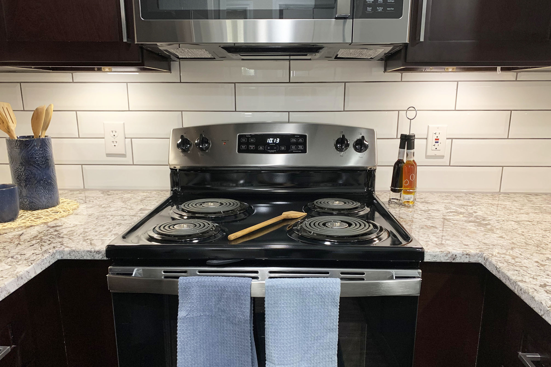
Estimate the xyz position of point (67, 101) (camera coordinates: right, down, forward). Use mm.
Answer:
(-830, -327, 1486)

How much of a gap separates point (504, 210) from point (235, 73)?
109cm

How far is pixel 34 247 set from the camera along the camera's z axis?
0.93 metres

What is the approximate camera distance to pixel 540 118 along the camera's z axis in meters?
1.44

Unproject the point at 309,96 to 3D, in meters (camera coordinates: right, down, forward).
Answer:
(0.13, -0.34, 1.47)

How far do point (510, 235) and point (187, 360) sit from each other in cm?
90

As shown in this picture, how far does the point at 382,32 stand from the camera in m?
1.06

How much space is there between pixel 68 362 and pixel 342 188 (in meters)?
1.00

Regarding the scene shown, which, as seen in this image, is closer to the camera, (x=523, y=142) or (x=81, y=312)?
(x=81, y=312)

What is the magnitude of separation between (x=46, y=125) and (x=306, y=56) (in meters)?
0.91

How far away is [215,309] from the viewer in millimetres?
863

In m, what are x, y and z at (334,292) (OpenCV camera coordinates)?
(0.13, 0.25, 0.85)

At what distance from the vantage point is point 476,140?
1471 mm

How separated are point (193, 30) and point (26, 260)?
73 cm

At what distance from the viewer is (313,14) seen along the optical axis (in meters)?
1.05

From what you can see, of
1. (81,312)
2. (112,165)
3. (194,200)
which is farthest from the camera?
(112,165)

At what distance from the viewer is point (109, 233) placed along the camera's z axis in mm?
1018

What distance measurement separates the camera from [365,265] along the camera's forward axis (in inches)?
36.1

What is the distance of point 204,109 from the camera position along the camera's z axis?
1487 mm

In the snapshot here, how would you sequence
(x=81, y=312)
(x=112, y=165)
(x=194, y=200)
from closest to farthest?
(x=81, y=312) < (x=194, y=200) < (x=112, y=165)

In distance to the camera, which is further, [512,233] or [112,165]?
[112,165]

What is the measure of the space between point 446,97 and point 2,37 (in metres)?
1.53

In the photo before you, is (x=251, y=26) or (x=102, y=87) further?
(x=102, y=87)
